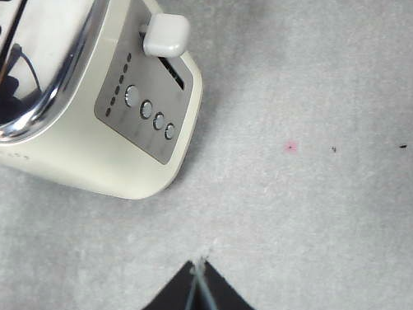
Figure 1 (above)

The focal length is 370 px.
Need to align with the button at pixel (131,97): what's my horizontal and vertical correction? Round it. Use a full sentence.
You point straight at the button at pixel (131,97) after moving 5 centimeters left and 4 centimeters up.
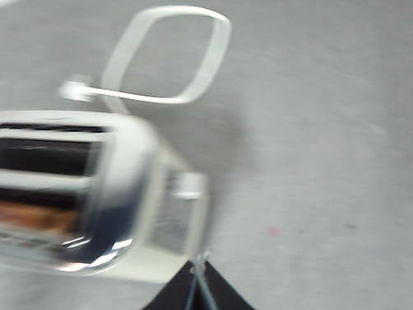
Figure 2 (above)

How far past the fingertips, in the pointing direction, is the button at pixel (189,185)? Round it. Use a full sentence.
Along the tool axis, the button at pixel (189,185) sits beyond the tool tip by 23 centimeters.
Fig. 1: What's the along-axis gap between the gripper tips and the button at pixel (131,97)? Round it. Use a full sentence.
Looking down the gripper's axis, the fingertips are behind the button at pixel (131,97) by 14 centimeters.
